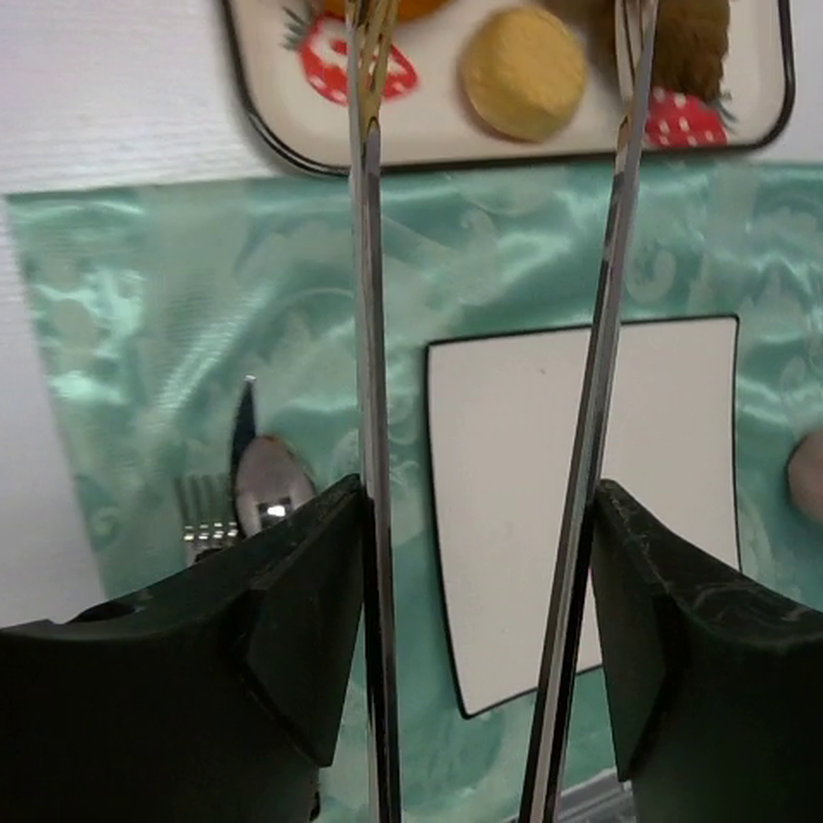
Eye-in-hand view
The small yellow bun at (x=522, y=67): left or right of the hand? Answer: Right, that's it.
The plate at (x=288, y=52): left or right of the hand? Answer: Left, that's it.
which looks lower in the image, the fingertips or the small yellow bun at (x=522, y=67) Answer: The fingertips are lower in the image.
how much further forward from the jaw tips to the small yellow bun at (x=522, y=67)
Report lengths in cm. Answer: 26.7 cm along the approach axis.
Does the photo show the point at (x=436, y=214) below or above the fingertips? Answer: The point at (x=436, y=214) appears above the fingertips in the photo.
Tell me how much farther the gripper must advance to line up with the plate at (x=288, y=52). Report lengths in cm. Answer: About 26.0 cm.
